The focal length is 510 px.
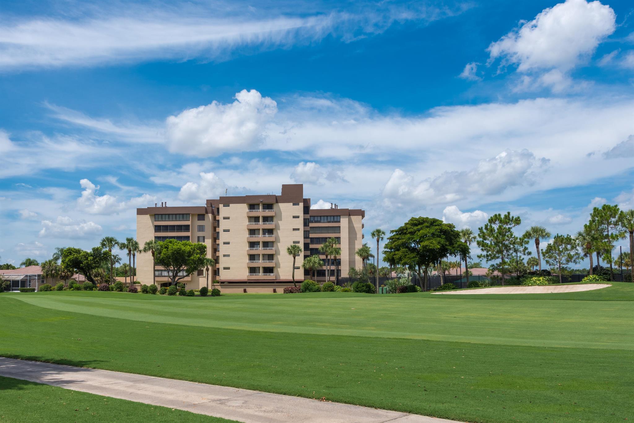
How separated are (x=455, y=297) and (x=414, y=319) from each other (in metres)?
25.1

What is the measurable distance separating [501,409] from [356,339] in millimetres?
12128

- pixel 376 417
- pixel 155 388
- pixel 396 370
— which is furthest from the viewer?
pixel 396 370

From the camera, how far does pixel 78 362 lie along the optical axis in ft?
51.0

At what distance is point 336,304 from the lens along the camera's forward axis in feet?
156

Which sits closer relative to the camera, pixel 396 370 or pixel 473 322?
pixel 396 370

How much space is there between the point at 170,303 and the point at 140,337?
2889cm

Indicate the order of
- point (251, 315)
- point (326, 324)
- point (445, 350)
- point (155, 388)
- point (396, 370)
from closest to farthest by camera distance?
point (155, 388) → point (396, 370) → point (445, 350) → point (326, 324) → point (251, 315)

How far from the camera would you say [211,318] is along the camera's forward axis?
1339 inches

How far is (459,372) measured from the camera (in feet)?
44.9

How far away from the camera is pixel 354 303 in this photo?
159ft

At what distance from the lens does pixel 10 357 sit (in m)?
16.7

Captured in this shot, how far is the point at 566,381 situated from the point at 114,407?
10.2 meters

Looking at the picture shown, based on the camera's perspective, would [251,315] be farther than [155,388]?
Yes

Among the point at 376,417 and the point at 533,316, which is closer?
the point at 376,417

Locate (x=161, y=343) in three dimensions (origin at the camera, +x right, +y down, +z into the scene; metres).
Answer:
(-6.18, 5.26, 20.19)

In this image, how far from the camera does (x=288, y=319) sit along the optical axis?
32.7 metres

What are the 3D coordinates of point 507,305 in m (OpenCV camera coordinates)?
(16.46, 8.14, 43.81)

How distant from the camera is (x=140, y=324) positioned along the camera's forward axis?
94.5ft

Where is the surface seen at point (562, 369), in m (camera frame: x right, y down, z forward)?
(6.69, 4.31, 13.84)

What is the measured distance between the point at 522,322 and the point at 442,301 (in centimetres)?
2076

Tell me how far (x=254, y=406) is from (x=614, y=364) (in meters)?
10.9

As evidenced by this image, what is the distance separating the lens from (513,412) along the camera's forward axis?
9484mm
